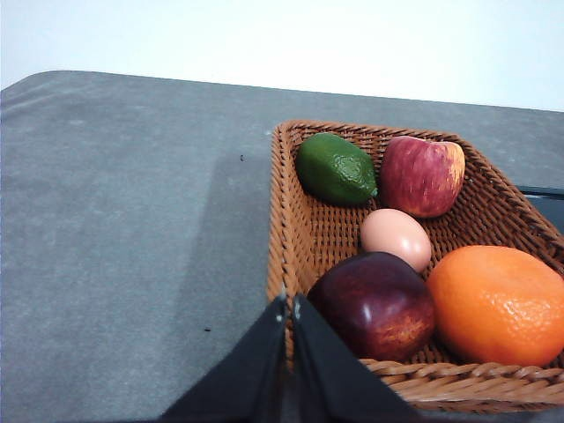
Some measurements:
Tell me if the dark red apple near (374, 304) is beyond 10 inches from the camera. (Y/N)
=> N
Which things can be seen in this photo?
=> A basket holding an orange fruit, a dark purple fruit, an egg, a red apple-like fruit and a green fruit or vegetable sits on a grey surface, with a dark gripper at the bottom edge.
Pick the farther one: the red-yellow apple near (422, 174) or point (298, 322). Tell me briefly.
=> The red-yellow apple near (422, 174) is deeper.
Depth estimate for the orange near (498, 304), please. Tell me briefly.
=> The orange near (498, 304) sits about 8.1 inches away.
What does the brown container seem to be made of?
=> It seems to be made of woven wicker or a wicker-like material.
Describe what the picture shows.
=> A gripper reaches toward the rim of a brown basket of colourful produce resting on a grey surface.
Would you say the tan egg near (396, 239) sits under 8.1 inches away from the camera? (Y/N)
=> N
